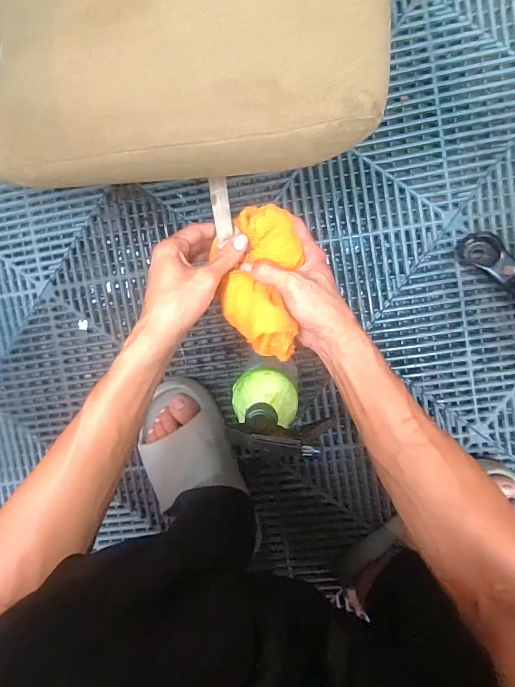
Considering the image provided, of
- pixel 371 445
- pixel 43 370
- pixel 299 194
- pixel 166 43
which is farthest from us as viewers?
pixel 43 370

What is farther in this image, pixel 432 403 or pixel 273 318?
pixel 432 403

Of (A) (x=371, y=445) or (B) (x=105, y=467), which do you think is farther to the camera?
(A) (x=371, y=445)

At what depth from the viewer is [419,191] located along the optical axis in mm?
491

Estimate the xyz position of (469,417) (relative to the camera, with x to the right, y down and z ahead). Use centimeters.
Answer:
(27.8, 9.4, 53.7)

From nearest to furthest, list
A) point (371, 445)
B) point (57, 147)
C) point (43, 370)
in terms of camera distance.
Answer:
point (57, 147) → point (371, 445) → point (43, 370)

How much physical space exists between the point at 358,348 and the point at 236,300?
0.410 ft

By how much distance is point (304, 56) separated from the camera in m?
0.26

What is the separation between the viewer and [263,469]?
576mm

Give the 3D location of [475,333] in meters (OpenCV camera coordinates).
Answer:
(0.281, -0.015, 0.518)

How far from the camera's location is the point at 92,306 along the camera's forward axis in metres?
0.55

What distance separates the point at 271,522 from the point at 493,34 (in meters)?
0.69

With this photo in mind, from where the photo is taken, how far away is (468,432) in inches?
21.38

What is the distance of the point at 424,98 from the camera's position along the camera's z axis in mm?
469

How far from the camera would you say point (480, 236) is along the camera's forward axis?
0.48m

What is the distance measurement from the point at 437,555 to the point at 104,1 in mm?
536

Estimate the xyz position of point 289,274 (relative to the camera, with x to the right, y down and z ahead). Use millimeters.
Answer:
(29, -67, 364)

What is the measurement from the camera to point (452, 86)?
463 mm

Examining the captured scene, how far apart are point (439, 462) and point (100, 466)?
0.926ft

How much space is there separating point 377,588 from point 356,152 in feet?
1.77

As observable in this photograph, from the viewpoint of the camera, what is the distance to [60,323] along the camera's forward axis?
0.56 metres

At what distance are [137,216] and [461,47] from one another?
459 millimetres

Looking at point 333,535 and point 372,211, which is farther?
point 333,535
